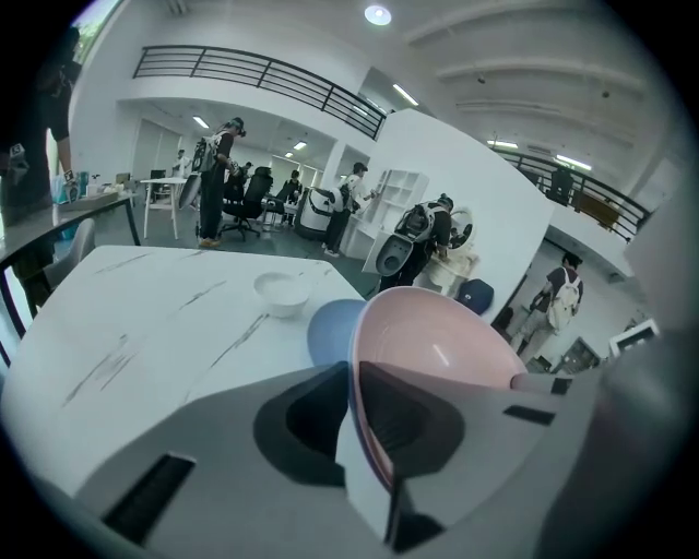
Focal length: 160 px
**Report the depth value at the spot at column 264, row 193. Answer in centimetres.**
215.7 cm.

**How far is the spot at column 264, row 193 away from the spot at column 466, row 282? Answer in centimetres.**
306.1 cm.

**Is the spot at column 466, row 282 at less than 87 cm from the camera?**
No.

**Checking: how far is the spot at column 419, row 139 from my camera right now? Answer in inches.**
92.8 in.

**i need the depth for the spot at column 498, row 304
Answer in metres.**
1.540 m.

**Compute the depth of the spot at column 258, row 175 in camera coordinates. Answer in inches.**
81.6 in.

